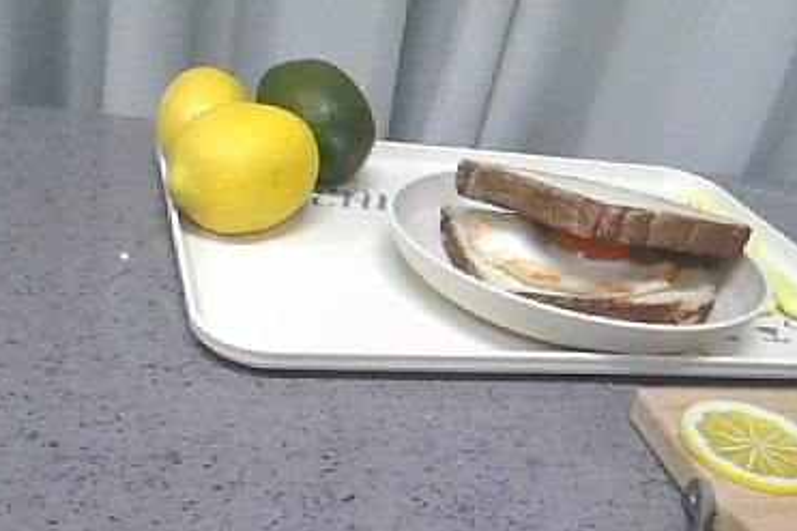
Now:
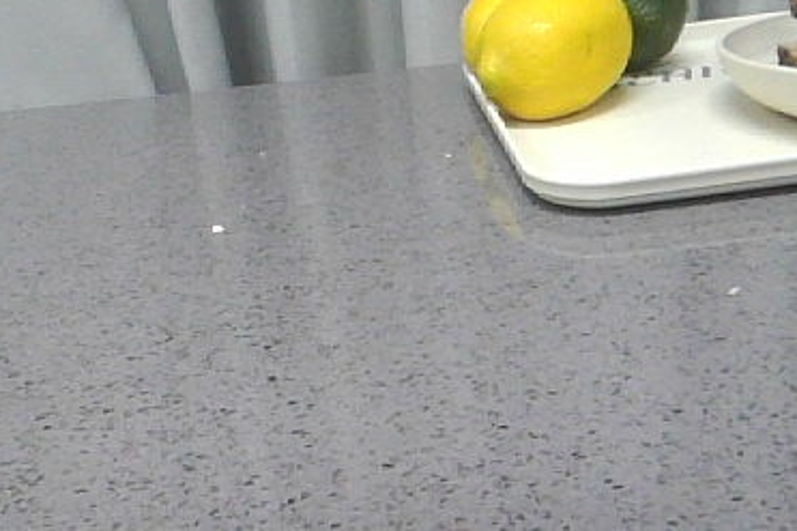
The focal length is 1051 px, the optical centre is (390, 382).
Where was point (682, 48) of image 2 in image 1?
[367, 167]
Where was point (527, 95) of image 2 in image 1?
[212, 214]
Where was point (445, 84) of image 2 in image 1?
[138, 149]
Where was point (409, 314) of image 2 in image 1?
[48, 480]
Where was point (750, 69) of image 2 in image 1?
[411, 249]
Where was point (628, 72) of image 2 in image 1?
[313, 190]
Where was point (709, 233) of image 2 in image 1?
[345, 419]
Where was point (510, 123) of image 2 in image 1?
[192, 233]
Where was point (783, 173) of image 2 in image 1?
[419, 365]
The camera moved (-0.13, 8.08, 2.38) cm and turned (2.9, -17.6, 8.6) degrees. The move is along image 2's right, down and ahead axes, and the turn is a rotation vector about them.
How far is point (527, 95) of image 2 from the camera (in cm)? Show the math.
In image 1: (212, 214)
Lens distortion: small
Corrected for the turn = (212, 214) rotated by (-2.9, 17.6, -8.6) degrees = (518, 273)
Shift in y = 273 - 95 = 178 px
Pixels from centre = 273 - 382 = -109 px
Depth = (focal length × move down - pixels from centre × move ahead) / shift = (1051 × 8.08 - (-109) × 2.38) / 178 = (8492.08 - (-259.42)) / 178 = 8751.5 / 178 = 49.2 cm
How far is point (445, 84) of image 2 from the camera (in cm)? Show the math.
In image 1: (138, 149)
Lens distortion: small
Corrected for the turn = (138, 149) rotated by (-2.9, 17.6, -8.6) degrees = (439, 225)
Shift in y = 225 - 84 = 141 px
Pixels from centre = 225 - 382 = -157 px
Depth = (focal length × move down - pixels from centre × move ahead) / shift = (1051 × 8.08 - (-157) × 2.38) / 141 = (8492.08 - (-373.66)) / 141 = 8865.74 / 141 = 62.9 cm
